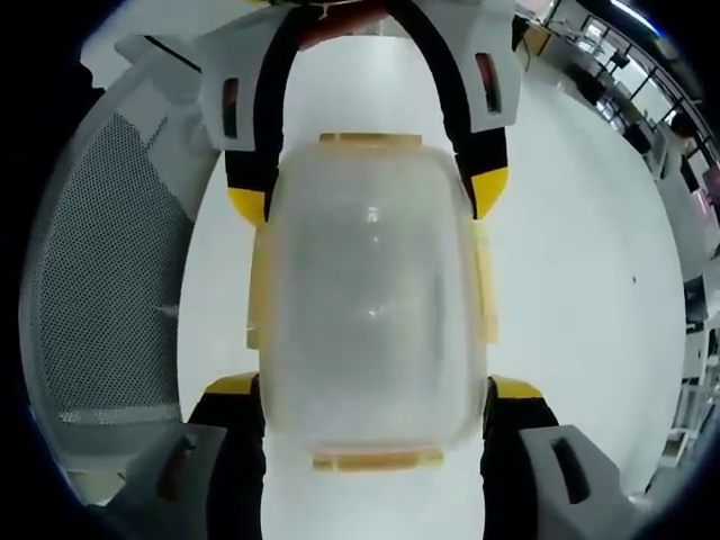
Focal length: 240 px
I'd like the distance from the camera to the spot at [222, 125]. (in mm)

Its depth is about 68 millimeters.

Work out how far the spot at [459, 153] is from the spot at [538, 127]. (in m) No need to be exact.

Approximately 0.32 meters.

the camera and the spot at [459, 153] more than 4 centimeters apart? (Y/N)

Y

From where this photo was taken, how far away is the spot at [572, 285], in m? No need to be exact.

I'd say 0.18 meters.

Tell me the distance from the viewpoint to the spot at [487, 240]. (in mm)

It's roughly 190 millimeters from the lens.

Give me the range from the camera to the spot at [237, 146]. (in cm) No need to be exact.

Approximately 8 centimeters.

